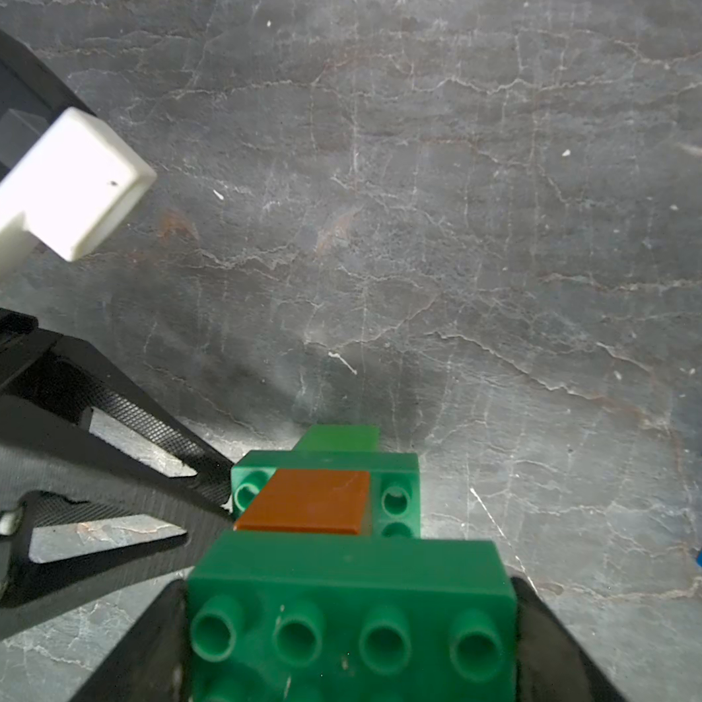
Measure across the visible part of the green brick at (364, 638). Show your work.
Real size ≈ 6.0 cm
Opposite edges: (191, 638), (515, 638)
Size in the image = 515 - 191 = 324 px
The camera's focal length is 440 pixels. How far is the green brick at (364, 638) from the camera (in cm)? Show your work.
Depth = focal length × real size / size in the image = 440 × 6.0 / 324 = 8.1 cm
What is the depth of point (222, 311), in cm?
20.7
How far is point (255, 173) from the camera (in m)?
0.20
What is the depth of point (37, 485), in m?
0.12
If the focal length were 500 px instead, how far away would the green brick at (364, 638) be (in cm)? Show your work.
Depth = focal length × real size / size in the image = 500 × 6.0 / 324 = 9.3 cm
